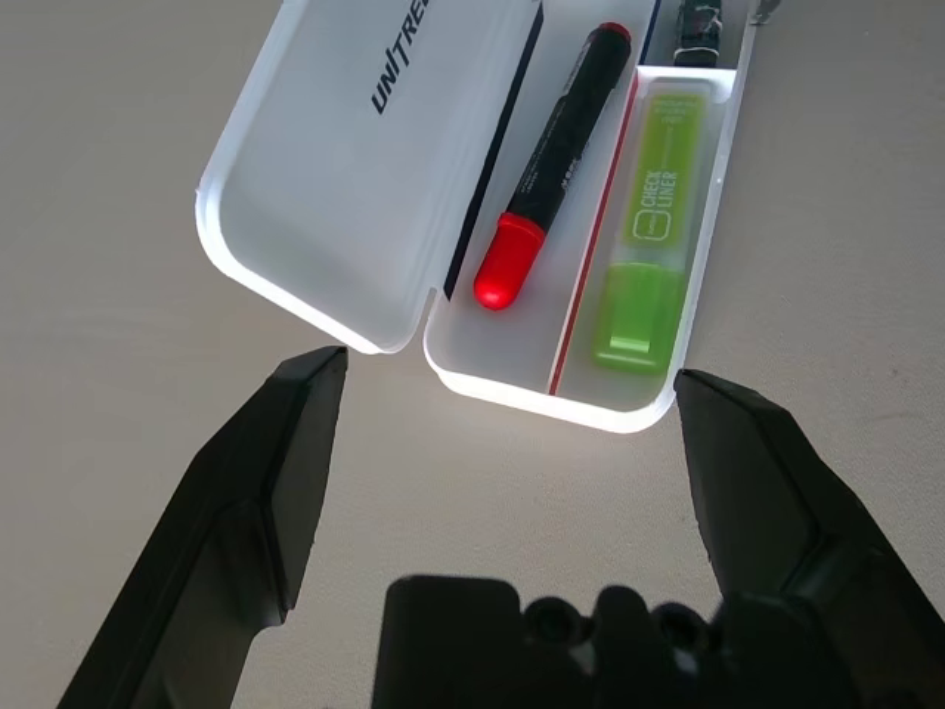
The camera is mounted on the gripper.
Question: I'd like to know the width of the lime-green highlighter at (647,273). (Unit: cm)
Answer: 2.3 cm

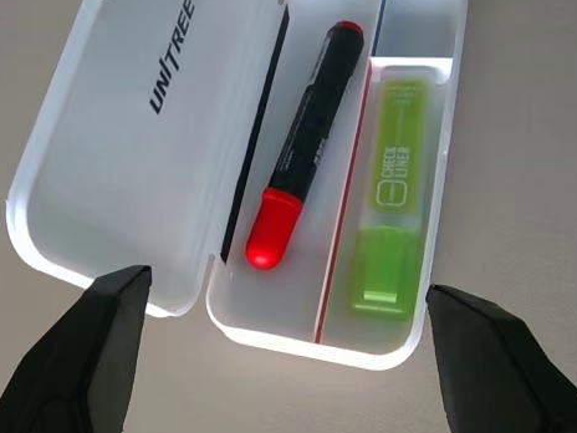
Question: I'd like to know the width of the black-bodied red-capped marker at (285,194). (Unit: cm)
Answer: 1.6 cm

